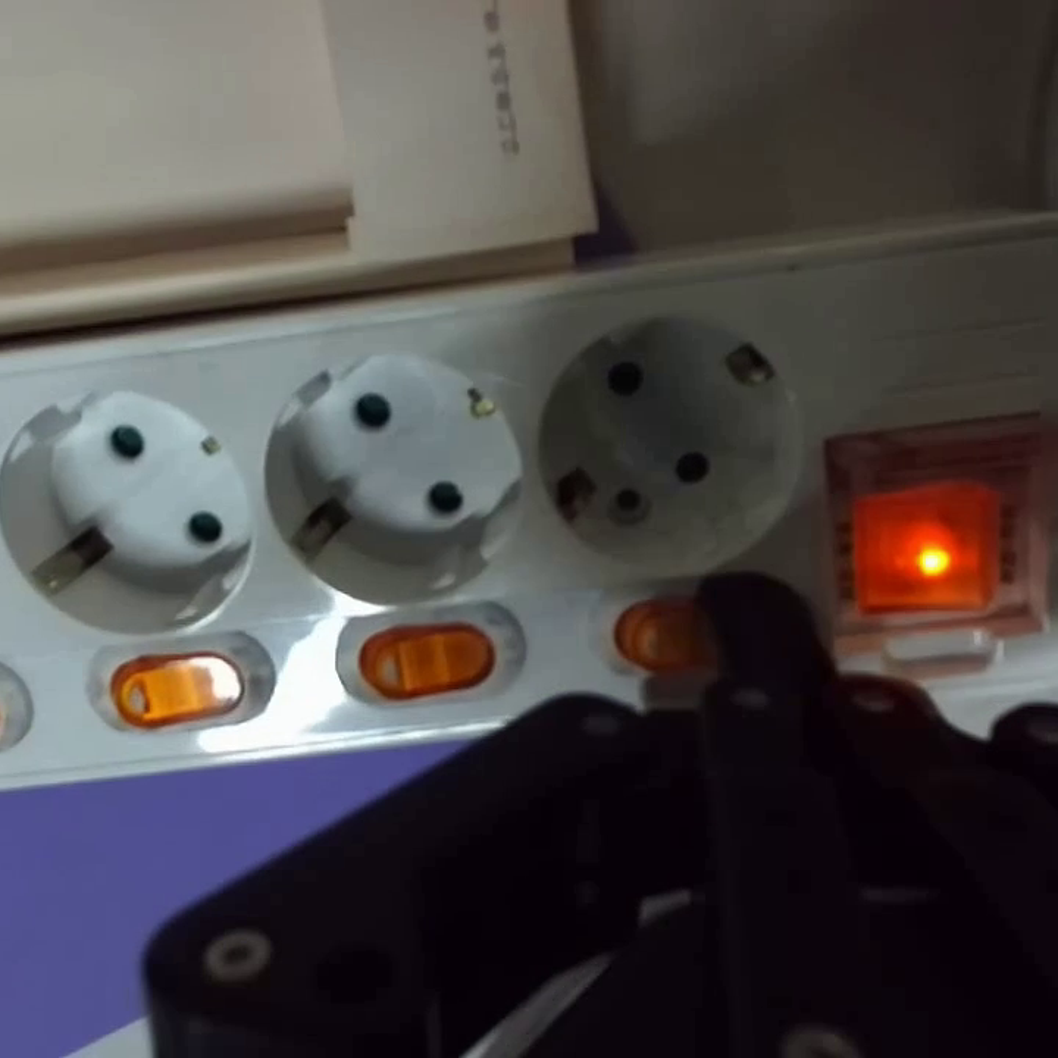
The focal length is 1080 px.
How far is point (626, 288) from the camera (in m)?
0.157
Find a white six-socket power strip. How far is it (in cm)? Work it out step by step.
Location: (157, 548)
Edge pixels: (366, 303), (407, 739)
Apparent size = sqrt((407 - 366)^2 + (739 - 303)^2) = 438 px
Real size: about 7.4 cm
Distance from the camera = focal length * real size / apparent size = 1080 * 7.4 / 438 = 18.2 cm
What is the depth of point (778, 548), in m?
0.168
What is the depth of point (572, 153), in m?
0.168
